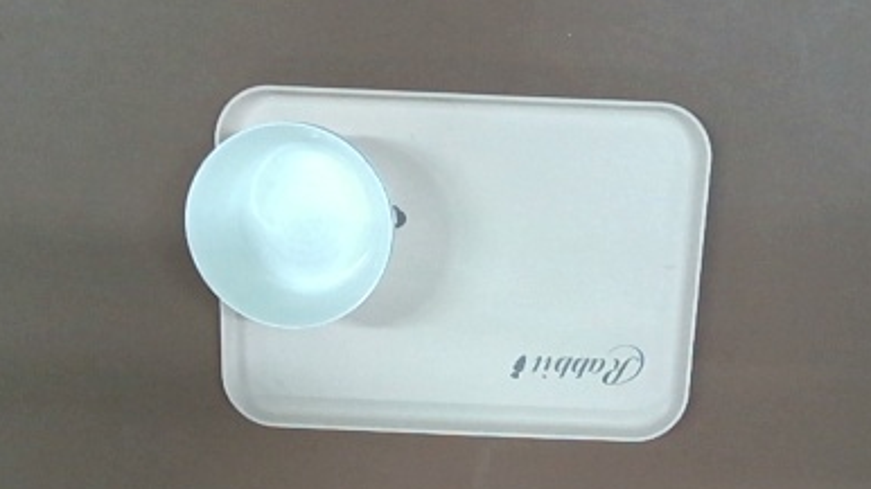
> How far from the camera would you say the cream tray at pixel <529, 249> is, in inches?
The cream tray at pixel <529, 249> sits about 22.1 in away.
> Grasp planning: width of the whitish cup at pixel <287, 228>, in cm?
Just about 11.7 cm.
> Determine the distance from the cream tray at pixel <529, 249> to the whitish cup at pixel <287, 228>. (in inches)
That's roughly 6.0 in.
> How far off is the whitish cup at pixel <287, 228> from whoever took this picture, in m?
Approximately 0.543 m.
